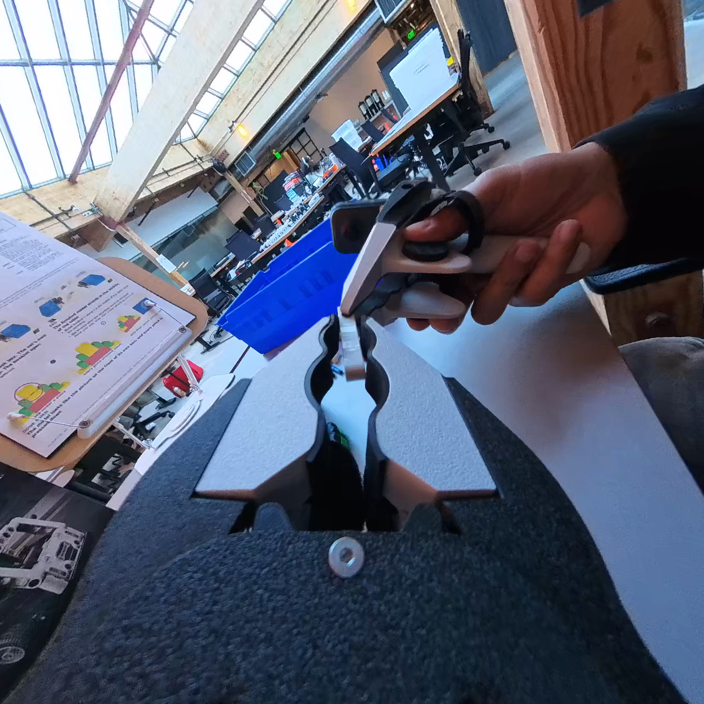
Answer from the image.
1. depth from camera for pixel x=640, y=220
18.9 cm
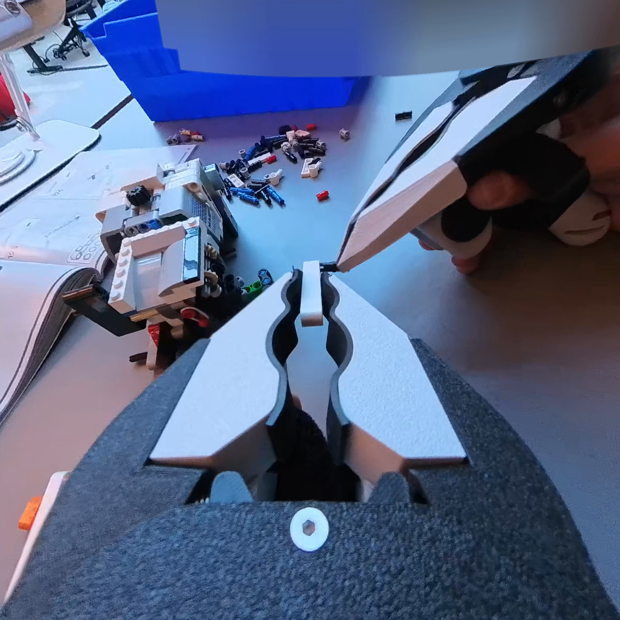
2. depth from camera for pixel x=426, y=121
16.9 cm
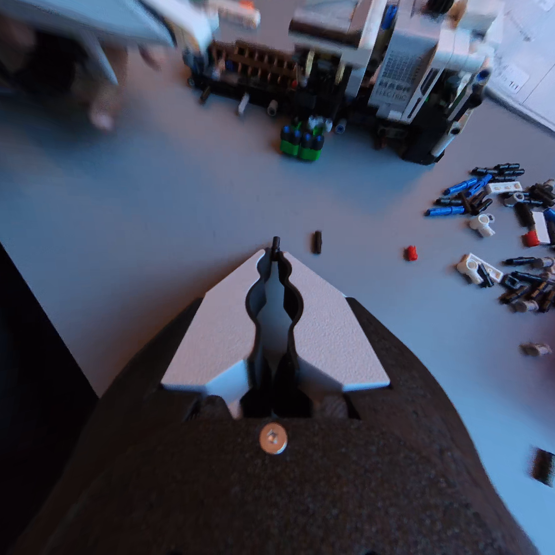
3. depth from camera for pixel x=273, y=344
14.3 cm
